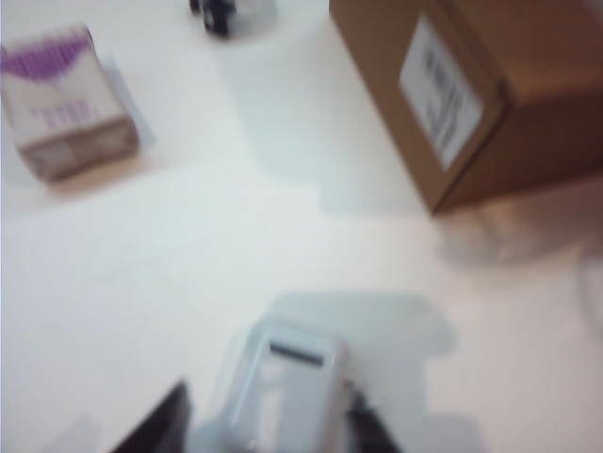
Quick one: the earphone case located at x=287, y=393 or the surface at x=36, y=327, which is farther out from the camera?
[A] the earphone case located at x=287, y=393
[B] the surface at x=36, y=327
[B]

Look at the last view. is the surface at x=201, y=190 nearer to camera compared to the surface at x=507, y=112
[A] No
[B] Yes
[A]

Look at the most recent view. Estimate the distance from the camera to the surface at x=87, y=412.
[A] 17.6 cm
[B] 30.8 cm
[A]

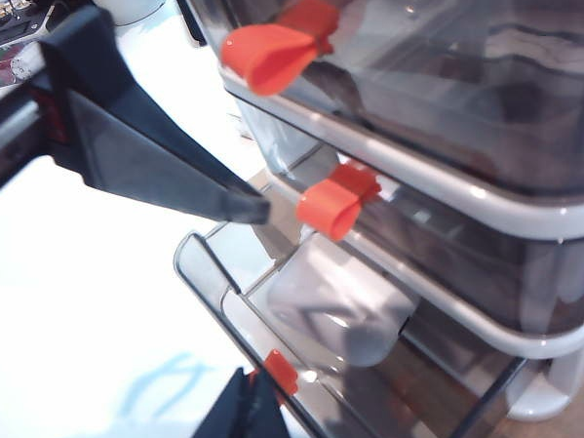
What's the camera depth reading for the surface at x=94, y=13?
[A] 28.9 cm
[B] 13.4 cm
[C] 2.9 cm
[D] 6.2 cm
[B]

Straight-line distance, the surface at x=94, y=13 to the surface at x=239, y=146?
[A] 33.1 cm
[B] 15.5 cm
[A]

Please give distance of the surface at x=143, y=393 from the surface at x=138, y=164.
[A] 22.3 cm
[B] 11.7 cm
[A]

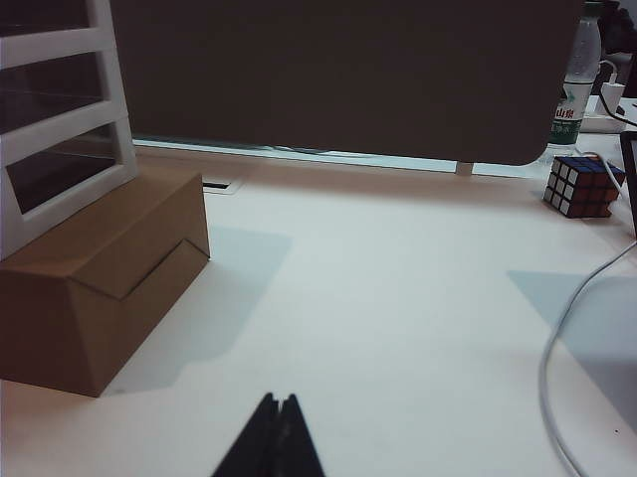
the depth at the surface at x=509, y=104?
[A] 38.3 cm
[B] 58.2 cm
[B]

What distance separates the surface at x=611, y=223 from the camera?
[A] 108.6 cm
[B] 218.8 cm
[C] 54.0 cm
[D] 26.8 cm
[C]

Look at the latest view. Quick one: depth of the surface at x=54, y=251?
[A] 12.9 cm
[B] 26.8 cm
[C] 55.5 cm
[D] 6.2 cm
[B]

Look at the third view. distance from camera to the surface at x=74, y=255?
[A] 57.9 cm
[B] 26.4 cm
[B]

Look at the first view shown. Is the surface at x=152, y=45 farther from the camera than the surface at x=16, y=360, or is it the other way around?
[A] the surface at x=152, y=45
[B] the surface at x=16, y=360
[A]

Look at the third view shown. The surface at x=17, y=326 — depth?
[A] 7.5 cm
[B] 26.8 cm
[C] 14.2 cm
[B]

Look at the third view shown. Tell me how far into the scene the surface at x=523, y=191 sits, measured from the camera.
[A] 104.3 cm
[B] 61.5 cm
[B]

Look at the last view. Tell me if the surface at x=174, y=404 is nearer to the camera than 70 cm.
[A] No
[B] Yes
[B]

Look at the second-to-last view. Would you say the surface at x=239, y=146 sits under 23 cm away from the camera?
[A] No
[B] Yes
[A]

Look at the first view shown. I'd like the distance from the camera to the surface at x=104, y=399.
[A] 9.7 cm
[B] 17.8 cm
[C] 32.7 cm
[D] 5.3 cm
[B]

